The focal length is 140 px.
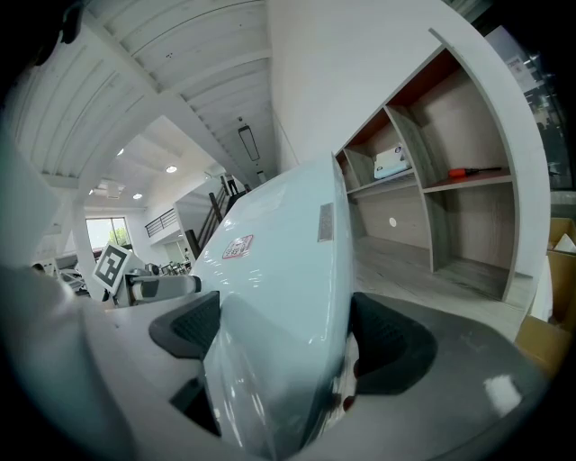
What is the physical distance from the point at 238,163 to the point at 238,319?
12.534ft

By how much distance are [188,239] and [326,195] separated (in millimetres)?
3501

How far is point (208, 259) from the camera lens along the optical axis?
14.0 cm

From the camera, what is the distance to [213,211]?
4405mm

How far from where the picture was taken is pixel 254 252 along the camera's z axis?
0.113m

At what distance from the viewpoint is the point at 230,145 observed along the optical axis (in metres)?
2.447

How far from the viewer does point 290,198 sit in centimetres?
13.8

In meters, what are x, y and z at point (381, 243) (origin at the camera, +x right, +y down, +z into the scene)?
(0.529, 0.086, 0.691)

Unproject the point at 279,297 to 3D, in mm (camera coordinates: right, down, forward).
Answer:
(-6, 41, 76)

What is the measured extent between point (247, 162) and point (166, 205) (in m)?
5.717

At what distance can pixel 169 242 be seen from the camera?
620.0cm

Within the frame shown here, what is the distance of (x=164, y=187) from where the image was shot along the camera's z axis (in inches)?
208.26

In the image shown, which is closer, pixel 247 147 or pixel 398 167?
pixel 398 167

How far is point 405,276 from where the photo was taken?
386 mm

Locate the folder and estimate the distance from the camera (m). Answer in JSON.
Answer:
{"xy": [289, 269], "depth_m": 0.088}

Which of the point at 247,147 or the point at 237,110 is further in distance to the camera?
the point at 247,147

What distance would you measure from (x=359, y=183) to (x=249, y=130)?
6.581 ft

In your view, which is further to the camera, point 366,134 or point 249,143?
point 249,143
